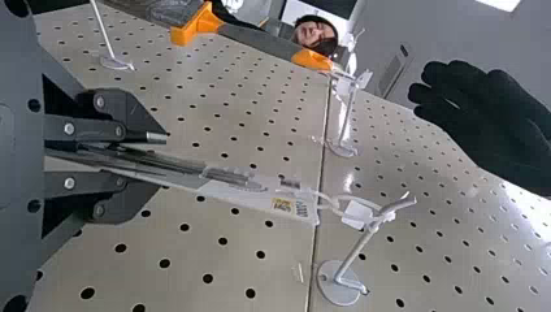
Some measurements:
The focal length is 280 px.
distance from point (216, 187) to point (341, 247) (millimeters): 148
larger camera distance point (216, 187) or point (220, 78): point (220, 78)
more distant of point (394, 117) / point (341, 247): point (394, 117)
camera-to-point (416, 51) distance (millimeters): 3282
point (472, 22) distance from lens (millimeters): 2564
